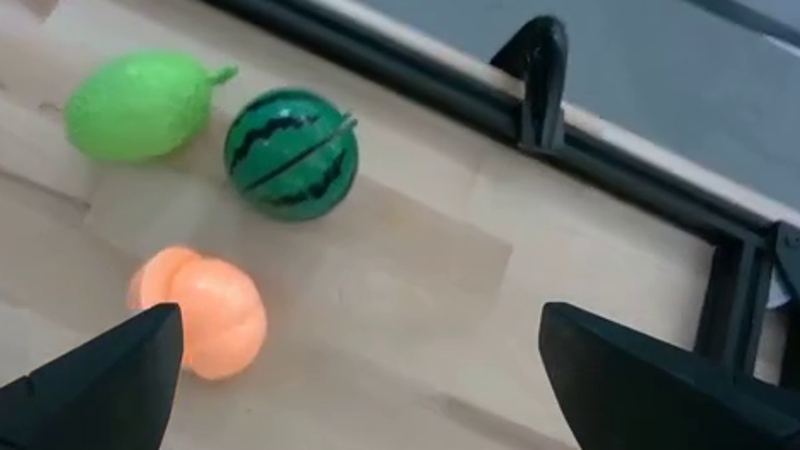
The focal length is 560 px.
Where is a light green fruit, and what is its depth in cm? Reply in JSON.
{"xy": [136, 109], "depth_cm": 24.4}
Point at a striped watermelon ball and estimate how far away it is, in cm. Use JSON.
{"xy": [291, 143], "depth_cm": 23.3}
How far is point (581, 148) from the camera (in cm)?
30.8
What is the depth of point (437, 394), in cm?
27.8
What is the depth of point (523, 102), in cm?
29.9
